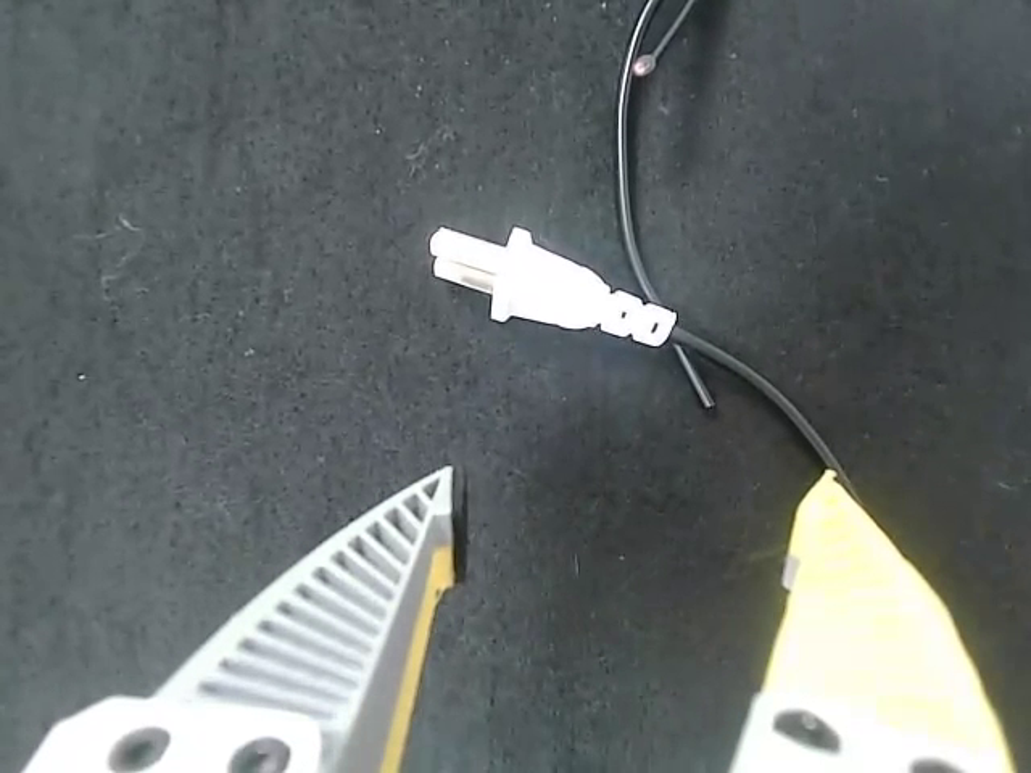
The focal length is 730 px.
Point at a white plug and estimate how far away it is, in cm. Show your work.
Position in the image: (532, 282)
Edges: (435, 233), (620, 335)
Size in pixels = √((620 - 435)² + (335 - 233)²) = 211 px
True size ≈ 4.6 cm
Distance from the camera = focal length × true size / size in pixels = 730 × 4.6 / 211 = 15.9 cm
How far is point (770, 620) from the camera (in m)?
0.160
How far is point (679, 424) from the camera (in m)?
0.166
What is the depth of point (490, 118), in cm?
17.5
